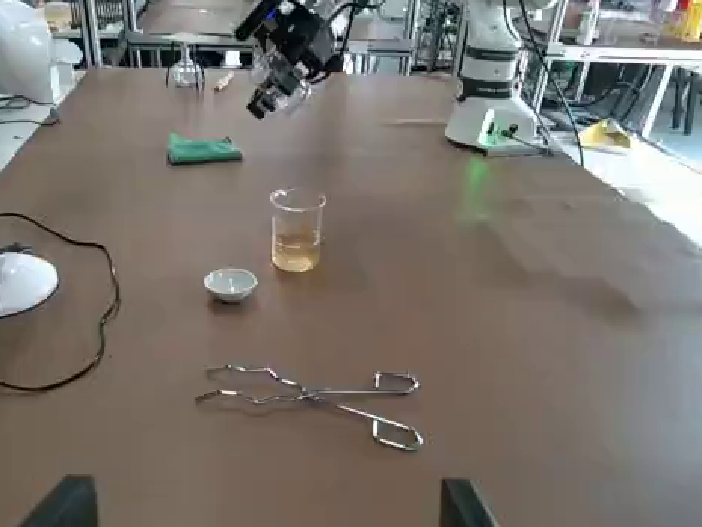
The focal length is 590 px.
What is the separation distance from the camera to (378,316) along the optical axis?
747mm

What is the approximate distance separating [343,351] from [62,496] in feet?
1.859

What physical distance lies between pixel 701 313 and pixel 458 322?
1.126 feet

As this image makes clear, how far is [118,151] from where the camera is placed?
3.886ft

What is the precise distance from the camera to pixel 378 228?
964mm

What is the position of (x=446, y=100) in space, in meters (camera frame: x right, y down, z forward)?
(0.267, -0.462, 1.716)

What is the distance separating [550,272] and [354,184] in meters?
0.403

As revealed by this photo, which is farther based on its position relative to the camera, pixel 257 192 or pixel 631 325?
pixel 257 192

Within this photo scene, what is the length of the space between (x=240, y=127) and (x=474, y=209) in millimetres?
606

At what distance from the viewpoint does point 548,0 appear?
120.0 centimetres

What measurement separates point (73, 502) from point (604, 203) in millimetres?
1157

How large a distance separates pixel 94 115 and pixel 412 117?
0.795 m

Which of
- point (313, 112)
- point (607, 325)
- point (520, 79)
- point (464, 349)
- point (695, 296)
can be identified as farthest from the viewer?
point (313, 112)

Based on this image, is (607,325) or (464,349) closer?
(464,349)

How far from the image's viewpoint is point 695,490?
0.550 meters

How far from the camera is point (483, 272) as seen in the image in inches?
34.16

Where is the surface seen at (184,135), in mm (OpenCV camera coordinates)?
(-371, -287, 1299)

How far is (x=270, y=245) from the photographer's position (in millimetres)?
888

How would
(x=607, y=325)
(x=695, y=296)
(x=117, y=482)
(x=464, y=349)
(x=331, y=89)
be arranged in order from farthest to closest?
(x=331, y=89)
(x=695, y=296)
(x=607, y=325)
(x=464, y=349)
(x=117, y=482)

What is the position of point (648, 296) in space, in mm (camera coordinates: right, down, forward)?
(415, 48, 850)

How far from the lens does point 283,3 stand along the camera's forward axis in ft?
2.644

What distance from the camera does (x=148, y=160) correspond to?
1147 mm

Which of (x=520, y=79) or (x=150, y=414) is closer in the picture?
(x=150, y=414)
